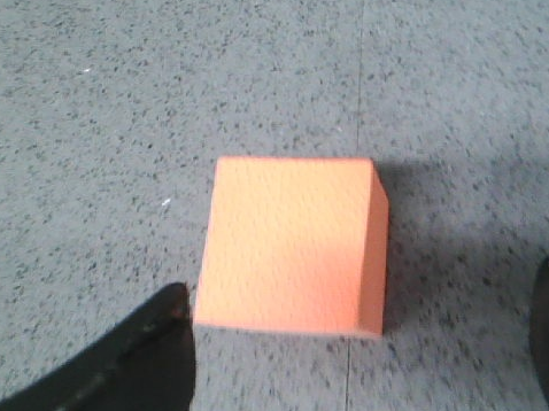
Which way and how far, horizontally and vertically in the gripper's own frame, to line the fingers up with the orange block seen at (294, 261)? Left: 2.4 centimeters, then down: 3.3 centimeters.
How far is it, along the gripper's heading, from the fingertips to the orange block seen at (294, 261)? Approx. 7.8 centimeters.
